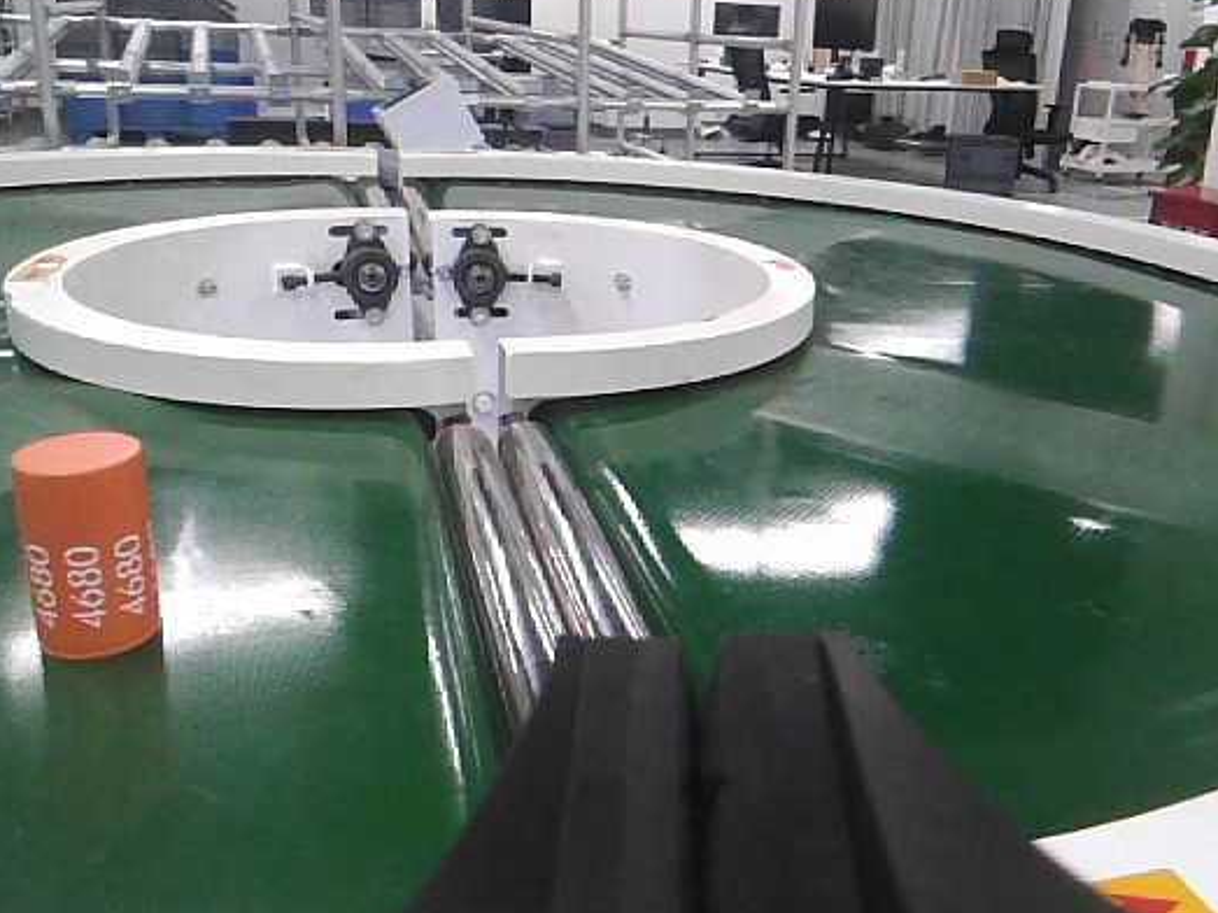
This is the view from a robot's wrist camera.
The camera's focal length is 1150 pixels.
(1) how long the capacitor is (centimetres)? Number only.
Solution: 8.6
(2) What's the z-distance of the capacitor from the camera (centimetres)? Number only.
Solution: 42.9
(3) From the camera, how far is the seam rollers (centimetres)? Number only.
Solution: 54.2
